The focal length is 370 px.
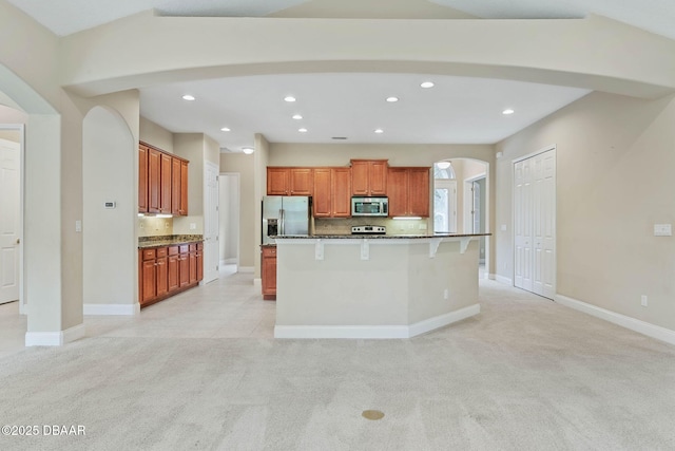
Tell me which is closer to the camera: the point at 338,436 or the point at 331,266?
the point at 338,436

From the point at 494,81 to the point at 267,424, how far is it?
4360mm

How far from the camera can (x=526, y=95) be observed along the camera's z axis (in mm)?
5039

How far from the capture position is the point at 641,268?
4.12m

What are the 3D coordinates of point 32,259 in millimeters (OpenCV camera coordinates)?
(-2984, 330, 3641)

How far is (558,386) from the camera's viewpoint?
2.75 metres

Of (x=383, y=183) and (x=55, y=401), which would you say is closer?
(x=55, y=401)

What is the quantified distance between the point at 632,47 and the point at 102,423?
5259mm

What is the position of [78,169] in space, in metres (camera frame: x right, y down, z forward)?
(-2.69, -0.58, 3.87)

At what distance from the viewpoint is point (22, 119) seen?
16.2 feet

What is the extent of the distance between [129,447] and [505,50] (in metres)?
4.06

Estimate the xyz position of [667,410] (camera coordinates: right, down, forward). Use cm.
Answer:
(213, 119, 240)

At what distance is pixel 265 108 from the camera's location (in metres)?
5.55

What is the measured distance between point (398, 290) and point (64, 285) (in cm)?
336

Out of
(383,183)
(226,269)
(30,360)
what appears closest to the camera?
(30,360)

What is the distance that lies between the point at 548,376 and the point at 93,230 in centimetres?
553

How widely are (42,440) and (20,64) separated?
3.02 meters

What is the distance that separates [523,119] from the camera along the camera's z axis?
6.23m

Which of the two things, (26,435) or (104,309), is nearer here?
(26,435)

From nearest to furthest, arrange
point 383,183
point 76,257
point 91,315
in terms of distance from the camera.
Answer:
point 76,257 < point 91,315 < point 383,183

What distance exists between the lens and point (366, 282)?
390 centimetres

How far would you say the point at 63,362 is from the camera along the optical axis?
10.6 ft

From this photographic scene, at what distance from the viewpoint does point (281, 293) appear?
393cm
